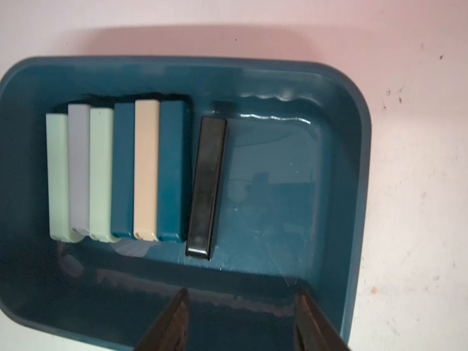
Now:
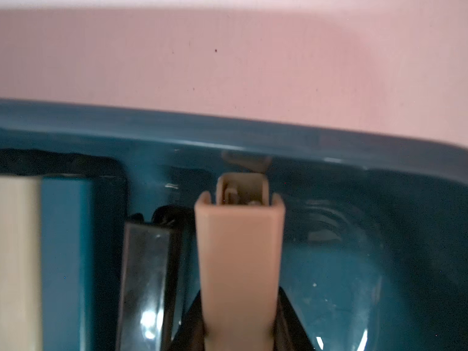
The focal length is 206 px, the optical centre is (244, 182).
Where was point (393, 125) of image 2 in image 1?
hidden
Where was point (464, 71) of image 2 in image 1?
[359, 42]
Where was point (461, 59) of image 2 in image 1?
[357, 36]
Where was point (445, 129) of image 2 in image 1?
[352, 70]
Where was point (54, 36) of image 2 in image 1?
[151, 39]
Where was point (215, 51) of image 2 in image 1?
[237, 41]
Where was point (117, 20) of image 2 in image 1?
[185, 29]
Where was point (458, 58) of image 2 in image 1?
[356, 36]
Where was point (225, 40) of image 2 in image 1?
[242, 35]
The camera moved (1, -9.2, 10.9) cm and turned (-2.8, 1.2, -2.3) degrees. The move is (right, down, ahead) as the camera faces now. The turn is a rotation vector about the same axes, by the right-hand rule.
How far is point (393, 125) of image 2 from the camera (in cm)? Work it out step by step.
Same point in image 1: hidden, so can't triangulate
Depth ≈ 11.2 cm
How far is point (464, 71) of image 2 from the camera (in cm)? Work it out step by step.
Same point in image 1: (359, 42)
Lens distortion: small, but non-square pixels can throw off triangulation
Depth ≈ 10.7 cm
